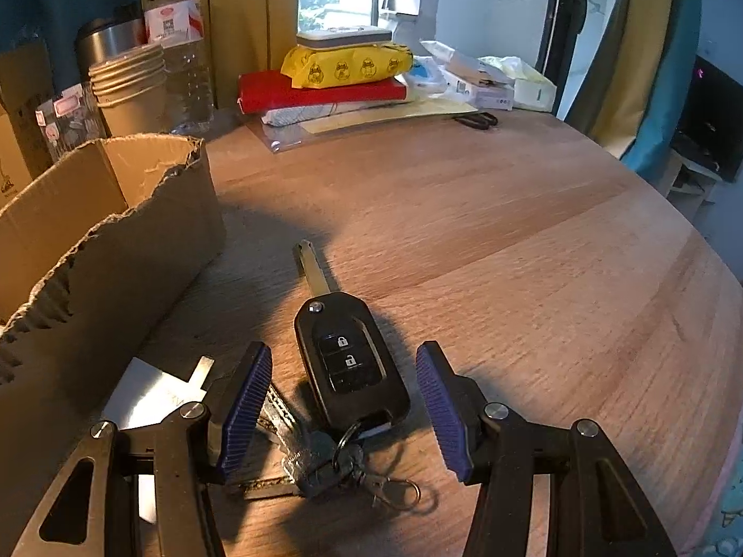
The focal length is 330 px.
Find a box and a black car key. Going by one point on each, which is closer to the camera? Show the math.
Box: pixel (490, 95), depth ~ 35.4 cm
Black car key: pixel (361, 394), depth ~ 11.6 cm
Comparison: 11.6 < 35.4
Answer: black car key
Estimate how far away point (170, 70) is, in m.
0.252
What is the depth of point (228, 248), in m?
0.191
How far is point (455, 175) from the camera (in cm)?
25.3
